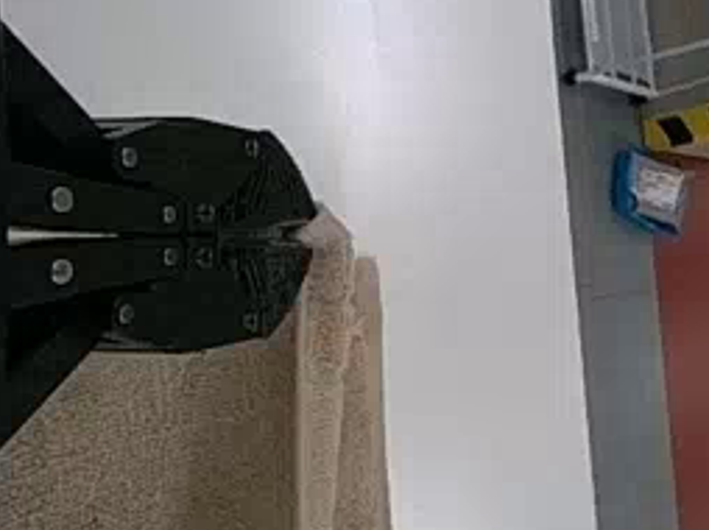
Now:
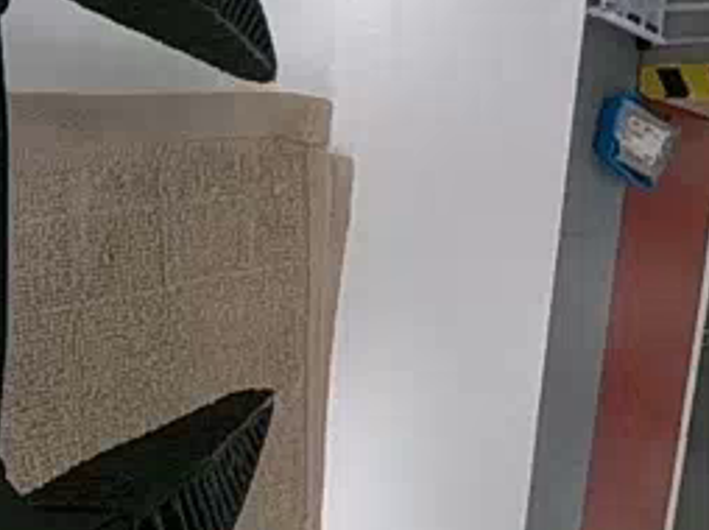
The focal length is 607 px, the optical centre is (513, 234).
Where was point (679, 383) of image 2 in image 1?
out of view
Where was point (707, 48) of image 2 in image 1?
[701, 90]
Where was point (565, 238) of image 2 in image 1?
[602, 300]
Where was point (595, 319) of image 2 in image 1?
[652, 379]
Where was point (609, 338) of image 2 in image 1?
[671, 398]
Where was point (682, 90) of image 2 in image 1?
[685, 135]
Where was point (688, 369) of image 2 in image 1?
out of view
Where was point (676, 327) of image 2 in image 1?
out of view
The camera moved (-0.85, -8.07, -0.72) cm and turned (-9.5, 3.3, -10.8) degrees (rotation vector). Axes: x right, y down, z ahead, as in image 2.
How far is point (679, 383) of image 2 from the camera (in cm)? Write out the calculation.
Same point in image 1: out of view, so can't triangulate
Depth ≈ 277.6 cm
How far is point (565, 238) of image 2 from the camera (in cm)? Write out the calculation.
Same point in image 1: (602, 300)
Lens distortion: small
Without the rotation = (602, 300) rotated by (9.5, -3.3, 10.8) degrees = (562, 212)
Disparity in y = 212 - 238 = -26 px
Pixels from centre = 212 - 234 = -22 px
Depth = (focal length * move down - pixels from centre * move ahead) / disparity = (607 * (-8.07) - (-22) * (-0.72)) / (-26) = (-4898.49 - 15.84) / (-26) = -4914.33 / (-26) = 189.0 cm
